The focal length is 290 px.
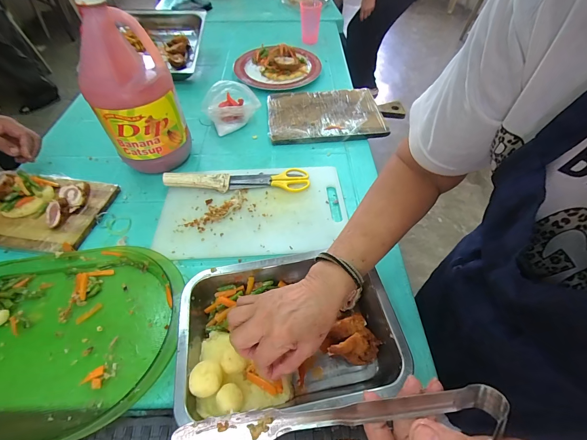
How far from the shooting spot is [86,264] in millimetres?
448

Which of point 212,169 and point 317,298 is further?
point 212,169

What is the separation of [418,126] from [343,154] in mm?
312

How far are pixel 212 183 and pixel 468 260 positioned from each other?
0.43 m

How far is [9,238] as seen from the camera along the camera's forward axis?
18.65 inches

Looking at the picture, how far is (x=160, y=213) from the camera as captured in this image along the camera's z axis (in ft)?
1.70

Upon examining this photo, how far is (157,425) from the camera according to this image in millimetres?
324

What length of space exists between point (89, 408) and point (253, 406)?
0.19 meters

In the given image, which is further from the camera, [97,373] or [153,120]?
[153,120]

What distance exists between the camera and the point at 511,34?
0.655 feet

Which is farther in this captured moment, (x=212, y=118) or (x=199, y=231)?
(x=212, y=118)

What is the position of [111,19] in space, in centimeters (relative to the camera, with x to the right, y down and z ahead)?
(-26.5, -29.3, 41.8)

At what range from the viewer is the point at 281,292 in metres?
0.32

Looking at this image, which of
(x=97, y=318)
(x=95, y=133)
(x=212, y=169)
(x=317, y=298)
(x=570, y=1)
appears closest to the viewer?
(x=570, y=1)

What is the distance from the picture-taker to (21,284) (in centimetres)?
42.8

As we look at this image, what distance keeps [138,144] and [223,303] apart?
1.097 feet

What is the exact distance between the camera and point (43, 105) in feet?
7.05

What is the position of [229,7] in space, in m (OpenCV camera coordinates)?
(-0.268, -0.885, 1.192)

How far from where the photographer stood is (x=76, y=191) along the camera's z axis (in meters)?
0.51

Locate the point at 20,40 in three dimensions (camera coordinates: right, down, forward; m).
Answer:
(-1.792, -1.178, 1.884)

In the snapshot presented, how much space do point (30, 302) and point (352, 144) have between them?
0.63 m

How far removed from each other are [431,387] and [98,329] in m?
0.40

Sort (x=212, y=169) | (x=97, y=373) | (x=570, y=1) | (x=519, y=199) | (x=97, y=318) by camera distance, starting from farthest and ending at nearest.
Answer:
(x=212, y=169) > (x=97, y=318) > (x=97, y=373) > (x=519, y=199) > (x=570, y=1)
